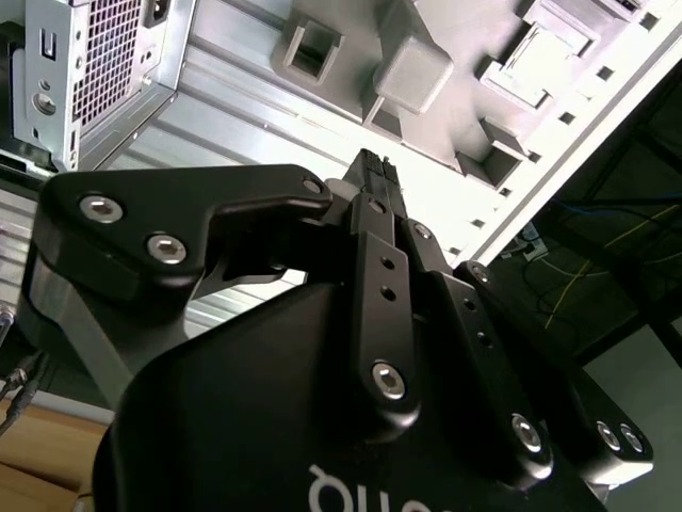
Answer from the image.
pixel (357,56) observed depth (centimetres): 31.9
pixel (434,70) distance from the block near (426,75) (centimetres): 0.4
range to pixel (515,329) (centimetres): 11.4
distance pixel (515,329) to pixel (523,146) (centimetres): 29.8
